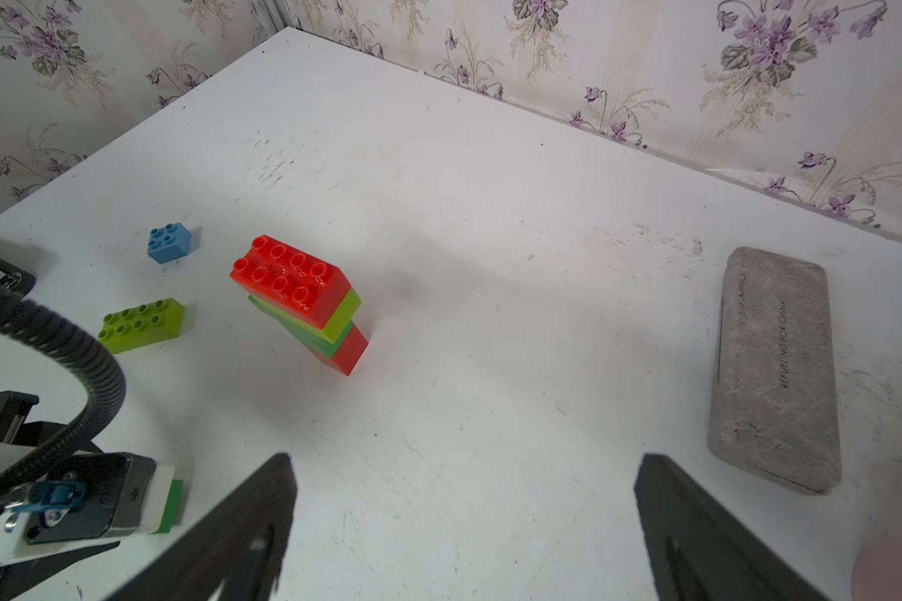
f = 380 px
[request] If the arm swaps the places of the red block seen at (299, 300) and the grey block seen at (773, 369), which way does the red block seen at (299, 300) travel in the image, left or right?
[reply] Right.
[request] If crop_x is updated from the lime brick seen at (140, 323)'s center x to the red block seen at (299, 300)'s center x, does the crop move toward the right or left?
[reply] Right.
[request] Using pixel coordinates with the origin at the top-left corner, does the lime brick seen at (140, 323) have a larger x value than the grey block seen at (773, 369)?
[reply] No.
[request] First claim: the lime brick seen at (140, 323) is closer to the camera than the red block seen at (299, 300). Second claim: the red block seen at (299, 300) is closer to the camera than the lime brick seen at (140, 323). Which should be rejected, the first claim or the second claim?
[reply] The first claim.
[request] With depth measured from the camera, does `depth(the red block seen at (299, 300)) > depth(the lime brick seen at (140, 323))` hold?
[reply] No.
